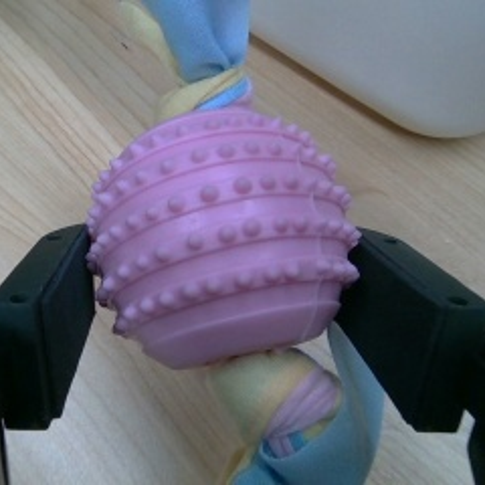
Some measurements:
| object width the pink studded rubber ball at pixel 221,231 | 54 mm. |
